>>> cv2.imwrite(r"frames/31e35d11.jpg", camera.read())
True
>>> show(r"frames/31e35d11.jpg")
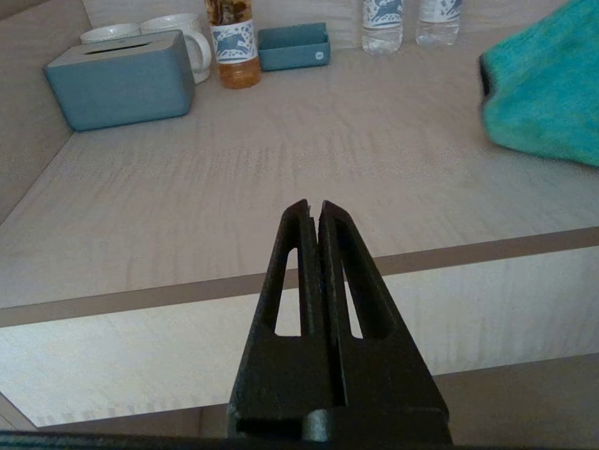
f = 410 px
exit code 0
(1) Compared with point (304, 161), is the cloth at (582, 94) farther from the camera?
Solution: no
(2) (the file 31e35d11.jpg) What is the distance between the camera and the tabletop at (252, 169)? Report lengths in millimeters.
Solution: 386 mm
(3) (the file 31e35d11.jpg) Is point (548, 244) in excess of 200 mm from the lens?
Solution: yes
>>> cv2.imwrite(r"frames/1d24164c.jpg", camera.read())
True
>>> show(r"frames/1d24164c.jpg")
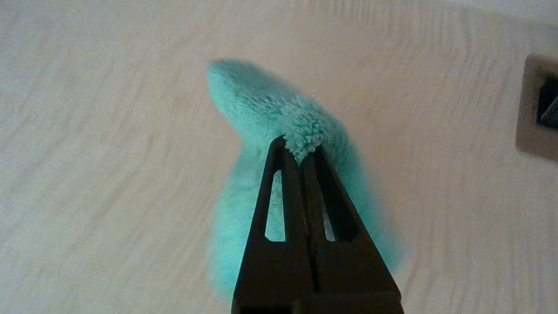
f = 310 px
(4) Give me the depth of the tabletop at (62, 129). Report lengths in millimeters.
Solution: 353 mm
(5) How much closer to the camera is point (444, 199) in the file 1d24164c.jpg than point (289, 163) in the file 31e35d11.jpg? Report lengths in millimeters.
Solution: 65 mm
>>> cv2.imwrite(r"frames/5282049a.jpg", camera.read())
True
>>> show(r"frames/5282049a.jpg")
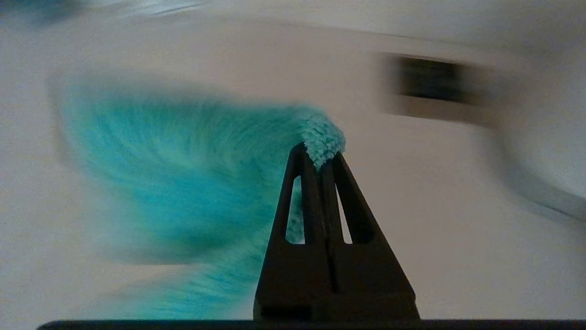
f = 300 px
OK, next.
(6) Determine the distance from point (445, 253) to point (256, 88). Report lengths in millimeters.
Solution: 316 mm
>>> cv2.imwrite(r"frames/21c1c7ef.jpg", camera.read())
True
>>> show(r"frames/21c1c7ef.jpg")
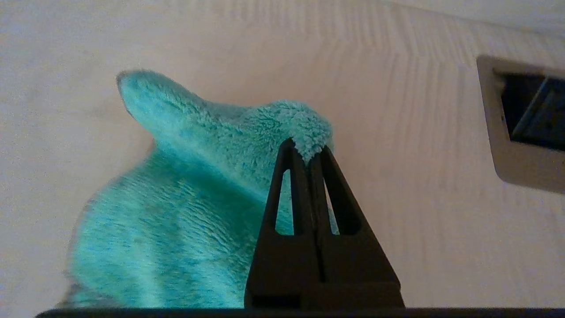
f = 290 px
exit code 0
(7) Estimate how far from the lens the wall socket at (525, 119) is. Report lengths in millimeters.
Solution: 236 mm
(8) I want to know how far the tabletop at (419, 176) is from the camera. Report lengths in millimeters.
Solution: 224 mm
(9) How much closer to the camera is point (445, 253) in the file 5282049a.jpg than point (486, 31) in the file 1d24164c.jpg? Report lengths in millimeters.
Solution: 79 mm
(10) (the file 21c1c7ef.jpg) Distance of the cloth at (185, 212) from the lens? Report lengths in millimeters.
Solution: 160 mm
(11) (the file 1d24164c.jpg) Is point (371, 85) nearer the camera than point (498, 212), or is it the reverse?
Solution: point (498, 212)
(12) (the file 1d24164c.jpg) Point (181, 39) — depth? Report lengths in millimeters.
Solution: 414 mm
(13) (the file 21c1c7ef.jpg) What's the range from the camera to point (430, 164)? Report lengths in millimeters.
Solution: 230 mm
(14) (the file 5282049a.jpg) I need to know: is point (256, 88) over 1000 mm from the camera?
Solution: no
